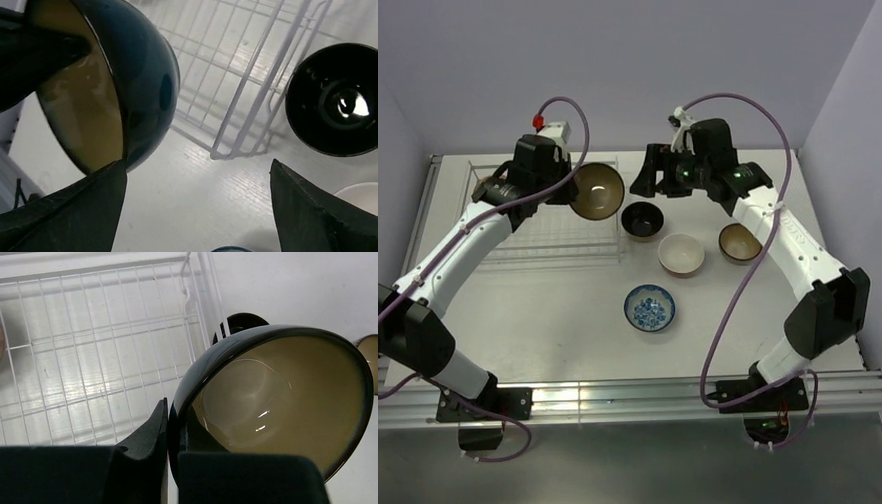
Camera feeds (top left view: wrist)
Give the distance from the end effector fingertips to the rack at x=264, y=29. (Unit: millimeters)

310 millimetres.

For alignment with the held bowl at x=126, y=77, is a rightward move of the end effector required?

no

What is the forward (approach-axis) distance from the jaw tips to the held bowl at x=126, y=77 (millimeters)?

35 millimetres.

